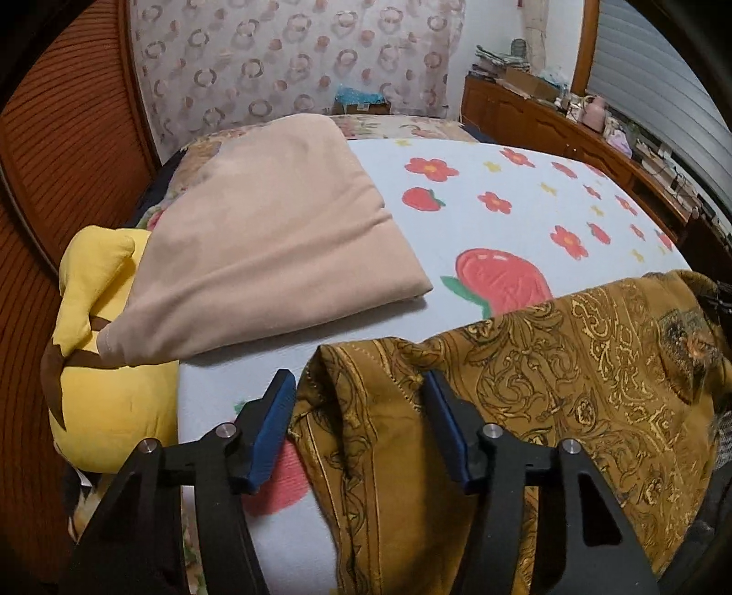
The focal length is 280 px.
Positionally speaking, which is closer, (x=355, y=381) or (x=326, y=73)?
(x=355, y=381)

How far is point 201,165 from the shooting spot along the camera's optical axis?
76.7 cm

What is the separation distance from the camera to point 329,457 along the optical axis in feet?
0.318

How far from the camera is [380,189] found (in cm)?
21.9

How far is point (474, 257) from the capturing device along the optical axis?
0.175 metres

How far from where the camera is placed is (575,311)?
5.55 inches

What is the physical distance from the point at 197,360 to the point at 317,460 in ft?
0.268

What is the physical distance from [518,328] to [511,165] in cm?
26.0

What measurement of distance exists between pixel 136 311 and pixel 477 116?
232.9cm

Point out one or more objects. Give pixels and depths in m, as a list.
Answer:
- mustard garment (526, 412): 0.104 m

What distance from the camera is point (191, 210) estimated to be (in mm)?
163

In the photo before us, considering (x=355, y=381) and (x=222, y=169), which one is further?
(x=222, y=169)

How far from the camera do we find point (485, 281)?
0.533 feet

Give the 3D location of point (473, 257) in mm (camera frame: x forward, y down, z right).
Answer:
(175, -33, 76)

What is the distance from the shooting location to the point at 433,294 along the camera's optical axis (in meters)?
0.155

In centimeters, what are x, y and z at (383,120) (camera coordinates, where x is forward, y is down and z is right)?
(111.9, -88.4, 11.2)

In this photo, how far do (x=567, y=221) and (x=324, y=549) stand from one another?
31.7cm

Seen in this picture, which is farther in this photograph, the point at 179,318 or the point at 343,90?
the point at 343,90
